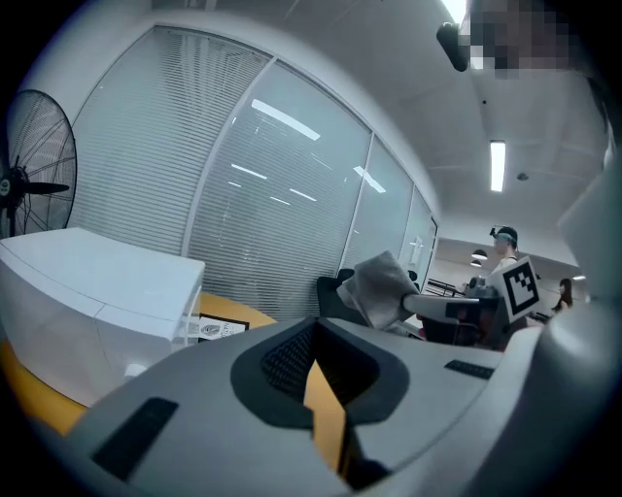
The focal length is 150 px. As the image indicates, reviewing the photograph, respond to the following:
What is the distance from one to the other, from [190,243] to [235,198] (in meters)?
0.338

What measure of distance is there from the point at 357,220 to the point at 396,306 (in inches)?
44.37

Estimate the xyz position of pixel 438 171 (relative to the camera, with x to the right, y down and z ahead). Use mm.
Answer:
(2199, -1327, 1897)

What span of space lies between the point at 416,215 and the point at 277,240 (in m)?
2.108

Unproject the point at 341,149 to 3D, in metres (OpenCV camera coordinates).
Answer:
(0.233, -0.775, 1.010)

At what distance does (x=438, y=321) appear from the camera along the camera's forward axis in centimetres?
14.3

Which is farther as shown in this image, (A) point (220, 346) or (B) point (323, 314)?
(B) point (323, 314)

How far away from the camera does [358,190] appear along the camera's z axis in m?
1.181

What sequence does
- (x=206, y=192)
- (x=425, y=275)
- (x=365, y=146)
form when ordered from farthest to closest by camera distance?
1. (x=425, y=275)
2. (x=365, y=146)
3. (x=206, y=192)

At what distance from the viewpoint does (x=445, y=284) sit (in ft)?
10.061

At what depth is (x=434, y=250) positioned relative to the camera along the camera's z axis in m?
2.788

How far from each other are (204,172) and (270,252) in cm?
58.3

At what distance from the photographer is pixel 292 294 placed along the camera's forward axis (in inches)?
40.17

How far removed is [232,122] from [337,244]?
1079 millimetres

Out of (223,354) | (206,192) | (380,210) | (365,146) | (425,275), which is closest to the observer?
(223,354)

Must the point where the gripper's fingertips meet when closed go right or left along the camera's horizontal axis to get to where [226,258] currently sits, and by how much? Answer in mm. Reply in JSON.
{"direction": "left", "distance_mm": 487}

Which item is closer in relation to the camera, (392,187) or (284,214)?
(284,214)

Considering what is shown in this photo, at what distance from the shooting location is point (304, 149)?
0.864 m

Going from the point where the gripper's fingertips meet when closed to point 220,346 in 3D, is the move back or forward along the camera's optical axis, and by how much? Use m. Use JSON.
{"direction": "back", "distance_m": 0.049}

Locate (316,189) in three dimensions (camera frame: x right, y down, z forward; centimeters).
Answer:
(3.1, -40.0, 96.9)

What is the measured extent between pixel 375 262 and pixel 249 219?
0.757 meters

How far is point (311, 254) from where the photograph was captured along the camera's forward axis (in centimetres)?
104.7

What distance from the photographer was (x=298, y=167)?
871 mm

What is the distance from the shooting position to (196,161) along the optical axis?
56.5 centimetres

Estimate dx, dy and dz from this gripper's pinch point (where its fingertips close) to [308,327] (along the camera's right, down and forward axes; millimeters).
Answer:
(-10, 6, -9)

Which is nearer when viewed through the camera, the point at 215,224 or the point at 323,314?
the point at 215,224

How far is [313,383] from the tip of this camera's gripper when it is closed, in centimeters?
44.3
